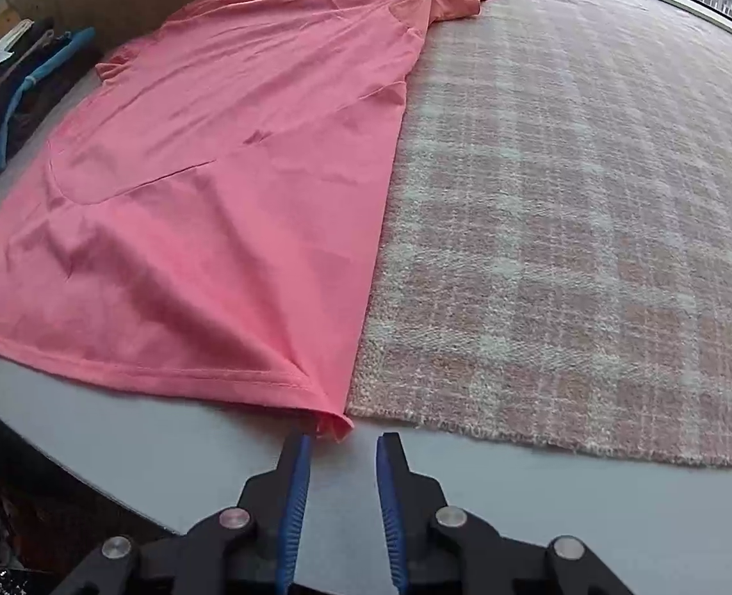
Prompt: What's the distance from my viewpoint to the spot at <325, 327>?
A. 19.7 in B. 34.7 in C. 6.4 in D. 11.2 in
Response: C

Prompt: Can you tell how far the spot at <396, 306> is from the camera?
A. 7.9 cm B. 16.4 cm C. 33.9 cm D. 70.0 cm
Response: B

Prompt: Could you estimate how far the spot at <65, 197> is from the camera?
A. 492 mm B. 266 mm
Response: B

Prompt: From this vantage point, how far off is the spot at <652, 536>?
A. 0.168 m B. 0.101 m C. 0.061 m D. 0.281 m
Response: B

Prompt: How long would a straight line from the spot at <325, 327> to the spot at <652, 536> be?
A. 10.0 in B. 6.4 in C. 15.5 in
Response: B

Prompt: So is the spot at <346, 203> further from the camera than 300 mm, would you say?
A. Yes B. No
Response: B

